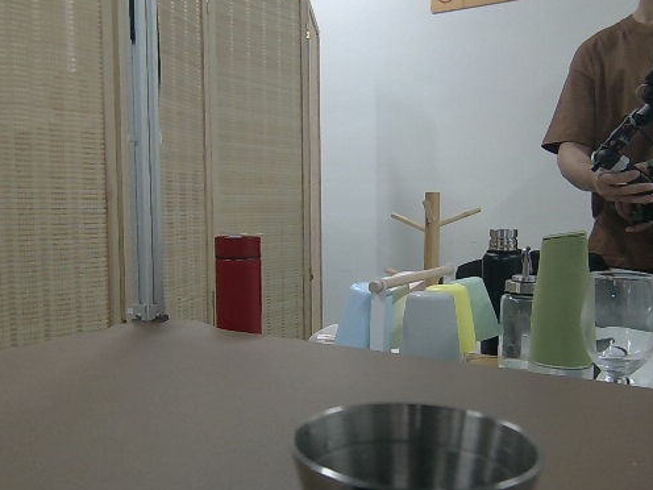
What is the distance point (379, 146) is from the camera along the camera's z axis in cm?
277.1

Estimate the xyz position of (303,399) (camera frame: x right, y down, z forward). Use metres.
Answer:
(-0.019, 0.129, 0.508)

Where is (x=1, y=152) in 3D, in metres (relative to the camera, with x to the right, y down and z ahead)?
(-0.612, -0.175, 1.188)

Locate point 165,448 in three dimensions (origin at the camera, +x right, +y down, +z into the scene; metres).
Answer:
(-0.108, 0.136, 0.409)

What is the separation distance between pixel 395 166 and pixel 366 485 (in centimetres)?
261.7

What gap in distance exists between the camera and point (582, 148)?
1.521 m

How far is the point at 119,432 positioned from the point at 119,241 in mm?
992

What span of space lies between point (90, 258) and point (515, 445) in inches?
49.47

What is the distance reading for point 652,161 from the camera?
4.440ft

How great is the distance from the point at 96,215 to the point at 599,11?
197.7cm

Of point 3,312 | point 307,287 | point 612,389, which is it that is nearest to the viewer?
point 612,389

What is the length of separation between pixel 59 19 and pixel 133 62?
0.561 metres

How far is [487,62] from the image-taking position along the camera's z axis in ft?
8.256

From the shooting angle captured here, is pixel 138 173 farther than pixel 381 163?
No

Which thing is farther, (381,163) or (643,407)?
(381,163)

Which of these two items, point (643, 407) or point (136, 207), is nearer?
point (643, 407)

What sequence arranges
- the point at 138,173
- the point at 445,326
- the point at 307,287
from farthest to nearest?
the point at 307,287 → the point at 138,173 → the point at 445,326

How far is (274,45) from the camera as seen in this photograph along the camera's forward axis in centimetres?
189.5

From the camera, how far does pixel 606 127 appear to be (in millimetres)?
1494

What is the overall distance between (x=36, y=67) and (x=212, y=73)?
1.792ft

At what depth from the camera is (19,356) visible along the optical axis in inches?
26.27

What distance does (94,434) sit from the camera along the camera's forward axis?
1.440 ft

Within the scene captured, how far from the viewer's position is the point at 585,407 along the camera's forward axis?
1.558 feet
